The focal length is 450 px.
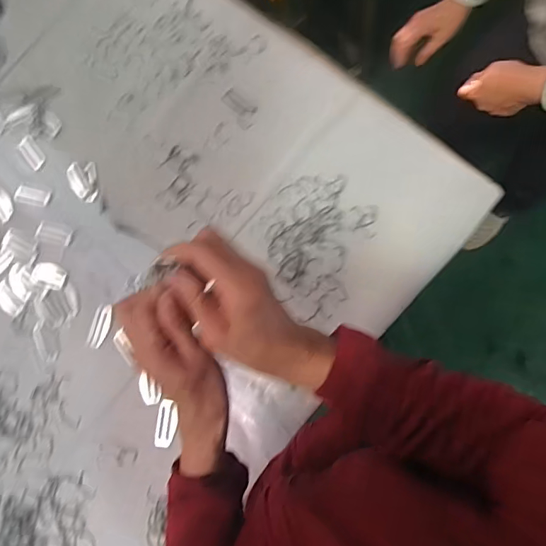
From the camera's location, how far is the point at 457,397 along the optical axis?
1.051ft

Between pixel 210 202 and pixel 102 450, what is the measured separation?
1.294 feet

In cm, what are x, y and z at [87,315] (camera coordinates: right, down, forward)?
(-28.4, 6.5, 68.2)

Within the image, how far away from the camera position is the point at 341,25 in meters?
1.39

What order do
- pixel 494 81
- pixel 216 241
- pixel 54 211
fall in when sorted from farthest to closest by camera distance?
pixel 54 211, pixel 494 81, pixel 216 241

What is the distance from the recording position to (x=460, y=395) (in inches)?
12.64

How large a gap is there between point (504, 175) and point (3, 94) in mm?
1259

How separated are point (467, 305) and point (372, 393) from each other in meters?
1.17

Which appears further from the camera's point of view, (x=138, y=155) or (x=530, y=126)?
(x=530, y=126)

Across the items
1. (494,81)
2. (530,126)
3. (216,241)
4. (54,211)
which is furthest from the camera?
(530,126)

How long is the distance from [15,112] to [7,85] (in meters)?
0.05

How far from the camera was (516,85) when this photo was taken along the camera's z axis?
1.994 ft

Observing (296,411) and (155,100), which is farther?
(155,100)

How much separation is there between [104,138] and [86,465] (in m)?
0.50

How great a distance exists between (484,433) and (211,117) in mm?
598

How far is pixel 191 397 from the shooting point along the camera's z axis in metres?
0.33

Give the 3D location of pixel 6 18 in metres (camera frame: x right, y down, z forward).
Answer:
(-0.465, -0.442, 0.775)

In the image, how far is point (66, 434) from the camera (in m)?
0.64

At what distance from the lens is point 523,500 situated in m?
0.24

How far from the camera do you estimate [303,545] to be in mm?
260

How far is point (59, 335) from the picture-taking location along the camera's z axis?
26.50 inches

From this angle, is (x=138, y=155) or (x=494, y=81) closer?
(x=494, y=81)

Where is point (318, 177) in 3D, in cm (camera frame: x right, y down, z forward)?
(7.0, -14.6, 67.9)
